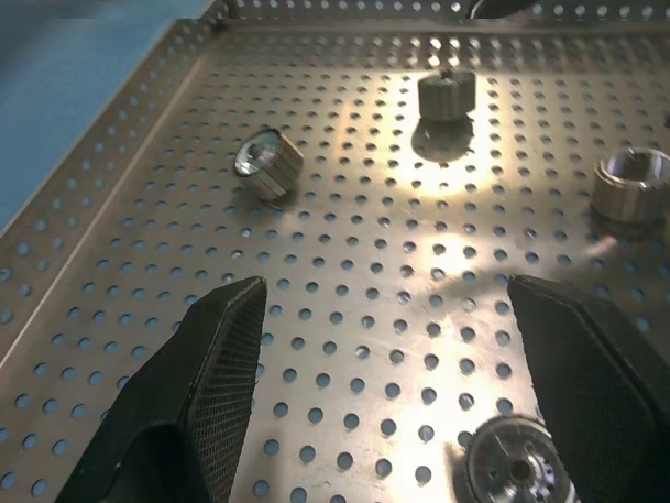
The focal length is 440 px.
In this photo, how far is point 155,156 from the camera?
0.928 ft

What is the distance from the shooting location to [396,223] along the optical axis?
229mm

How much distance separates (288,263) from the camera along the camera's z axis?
0.727 ft

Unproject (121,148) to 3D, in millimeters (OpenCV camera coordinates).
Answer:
(-133, -64, 269)

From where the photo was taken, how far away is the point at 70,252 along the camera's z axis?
23.7 centimetres

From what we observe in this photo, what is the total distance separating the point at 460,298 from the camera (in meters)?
0.198

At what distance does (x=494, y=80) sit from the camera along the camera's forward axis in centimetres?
29.5

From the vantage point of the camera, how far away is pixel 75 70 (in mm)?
359

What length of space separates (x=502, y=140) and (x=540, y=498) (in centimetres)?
19.6

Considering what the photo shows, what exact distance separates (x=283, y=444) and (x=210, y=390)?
0.115 m

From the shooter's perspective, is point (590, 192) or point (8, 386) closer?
point (8, 386)

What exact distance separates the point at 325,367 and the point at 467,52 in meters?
0.258

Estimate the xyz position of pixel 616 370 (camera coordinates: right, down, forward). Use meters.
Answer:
(0.042, 0.018, 0.063)

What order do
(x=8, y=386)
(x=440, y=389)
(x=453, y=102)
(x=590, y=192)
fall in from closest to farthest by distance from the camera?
(x=440, y=389) < (x=8, y=386) < (x=590, y=192) < (x=453, y=102)

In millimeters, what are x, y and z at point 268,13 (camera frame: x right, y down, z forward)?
(-56, -201, 364)

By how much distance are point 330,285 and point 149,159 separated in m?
0.159

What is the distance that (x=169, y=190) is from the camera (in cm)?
26.3

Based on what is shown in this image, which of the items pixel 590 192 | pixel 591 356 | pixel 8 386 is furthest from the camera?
pixel 590 192

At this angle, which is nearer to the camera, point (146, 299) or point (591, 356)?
point (591, 356)

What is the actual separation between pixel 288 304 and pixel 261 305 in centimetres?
10.7

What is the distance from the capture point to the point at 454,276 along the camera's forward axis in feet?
0.674

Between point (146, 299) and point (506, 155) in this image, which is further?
point (506, 155)

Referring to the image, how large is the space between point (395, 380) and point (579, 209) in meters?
0.133
